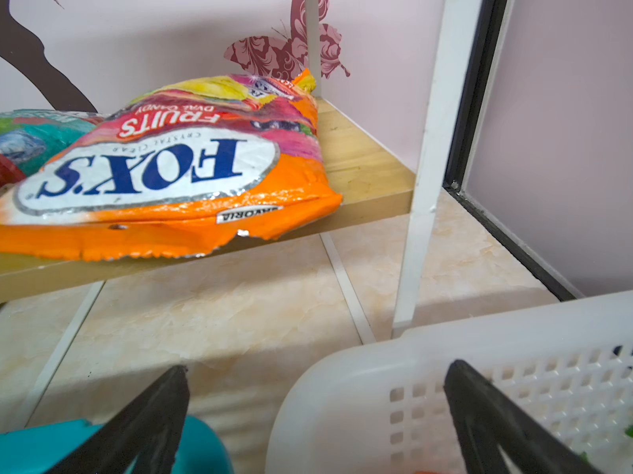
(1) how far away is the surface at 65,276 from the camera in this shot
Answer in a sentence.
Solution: The picture puts the surface at 65,276 at a depth of 9.7 cm.
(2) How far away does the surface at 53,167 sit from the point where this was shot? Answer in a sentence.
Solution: In camera coordinates, the surface at 53,167 has a depth of 10.3 cm.
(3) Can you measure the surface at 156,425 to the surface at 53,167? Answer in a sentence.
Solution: The estimated distance from the surface at 53,167 to the surface at 156,425 is 9.8 cm.
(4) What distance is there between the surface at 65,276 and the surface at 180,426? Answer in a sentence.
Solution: The surface at 65,276 and the surface at 180,426 are 6.5 cm apart.
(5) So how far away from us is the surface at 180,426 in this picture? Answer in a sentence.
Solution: From the lens, the surface at 180,426 is about 9.2 cm away.
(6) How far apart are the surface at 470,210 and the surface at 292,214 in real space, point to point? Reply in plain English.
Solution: Straight-line distance, the surface at 470,210 to the surface at 292,214: 44.9 cm.
